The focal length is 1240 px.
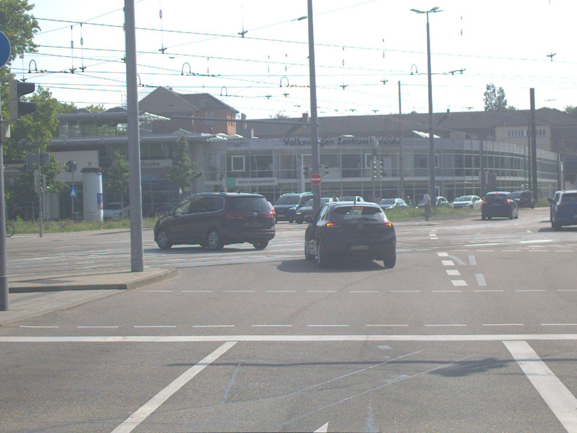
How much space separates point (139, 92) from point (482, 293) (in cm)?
797

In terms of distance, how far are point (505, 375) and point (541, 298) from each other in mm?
8662

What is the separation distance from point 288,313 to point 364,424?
8.20 metres

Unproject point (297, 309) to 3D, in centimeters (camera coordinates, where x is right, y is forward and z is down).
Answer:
(12, 1717, 128)

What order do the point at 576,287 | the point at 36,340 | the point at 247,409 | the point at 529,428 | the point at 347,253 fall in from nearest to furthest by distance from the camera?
the point at 529,428 → the point at 247,409 → the point at 36,340 → the point at 576,287 → the point at 347,253

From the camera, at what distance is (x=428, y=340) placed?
1339 cm

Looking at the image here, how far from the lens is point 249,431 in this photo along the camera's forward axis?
8119 millimetres

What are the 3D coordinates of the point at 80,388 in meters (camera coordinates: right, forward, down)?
(-1.68, 9.98, 1.38)

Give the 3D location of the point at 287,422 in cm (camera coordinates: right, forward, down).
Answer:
(-1, 853, 141)

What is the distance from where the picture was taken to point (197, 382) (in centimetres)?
1021

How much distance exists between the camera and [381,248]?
85.9ft

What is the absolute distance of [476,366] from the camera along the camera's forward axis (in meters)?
11.5

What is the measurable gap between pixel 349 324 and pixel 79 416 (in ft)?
23.4

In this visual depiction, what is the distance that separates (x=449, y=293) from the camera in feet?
67.3

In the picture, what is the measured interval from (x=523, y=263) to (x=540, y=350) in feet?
52.2

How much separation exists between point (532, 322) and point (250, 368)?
5526 millimetres

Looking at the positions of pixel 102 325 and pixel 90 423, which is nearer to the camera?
pixel 90 423

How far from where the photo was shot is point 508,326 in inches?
585

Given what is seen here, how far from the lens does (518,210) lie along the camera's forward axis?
69369mm

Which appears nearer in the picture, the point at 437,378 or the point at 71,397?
the point at 71,397

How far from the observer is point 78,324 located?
1515 cm

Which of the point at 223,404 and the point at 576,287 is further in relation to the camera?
the point at 576,287

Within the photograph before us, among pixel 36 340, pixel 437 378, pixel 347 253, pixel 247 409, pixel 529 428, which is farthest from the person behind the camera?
pixel 347 253
